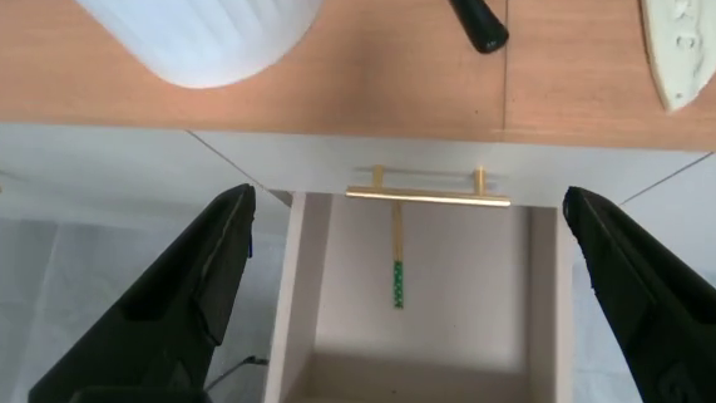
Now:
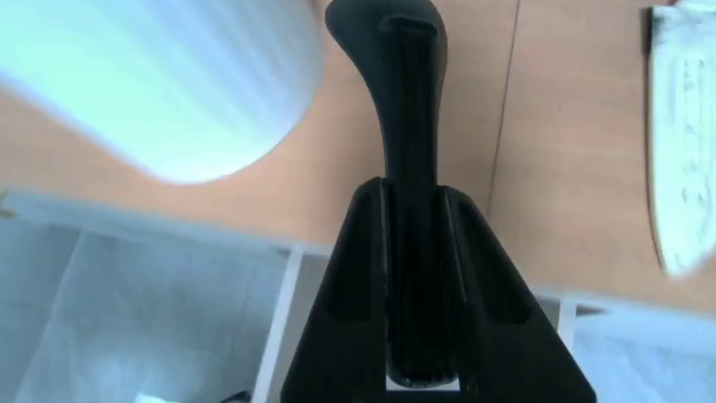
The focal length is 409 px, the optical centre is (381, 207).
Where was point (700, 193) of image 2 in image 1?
[692, 39]
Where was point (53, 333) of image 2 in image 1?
[41, 332]
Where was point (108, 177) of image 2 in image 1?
[124, 94]
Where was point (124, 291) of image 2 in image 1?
[112, 281]
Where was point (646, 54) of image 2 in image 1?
out of view
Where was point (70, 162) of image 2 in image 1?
[81, 85]
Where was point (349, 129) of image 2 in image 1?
[363, 21]
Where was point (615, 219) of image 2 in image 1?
[619, 72]
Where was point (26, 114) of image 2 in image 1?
[23, 45]
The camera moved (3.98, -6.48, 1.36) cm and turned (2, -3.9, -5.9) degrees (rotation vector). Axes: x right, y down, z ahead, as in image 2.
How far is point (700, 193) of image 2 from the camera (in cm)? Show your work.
In image 1: (692, 39)
Lens distortion: small
Corrected for the turn = (692, 39) rotated by (-2, 3.9, 5.9) degrees = (750, 82)
Disparity in y = 82 − 193 = -111 px
Pixels from centre = 82 − 207 = -125 px
Depth = (focal length × move down − pixels from centre × move ahead) ÷ disparity = (409 × (-6.48) − (-125) × 1.36) ÷ (-111) = (-2650.32 − (-170)) ÷ (-111) = -2480.32 ÷ (-111) = 22.3 cm
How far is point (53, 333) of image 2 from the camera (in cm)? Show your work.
In image 1: (41, 332)
Lens distortion: small
Corrected for the turn = (41, 332) rotated by (-2, 3.9, 5.9) degrees = (72, 308)
Disparity in y = 308 − 333 = -25 px
Pixels from centre = 308 − 207 = 101 px
Depth = (focal length × move down − pixels from centre × move ahead) ÷ disparity = (409 × (-6.48) − 101 × 1.36) ÷ (-25) = (-2650.32 − 137.36) ÷ (-25) = -2787.68 ÷ (-25) = 111.5 cm
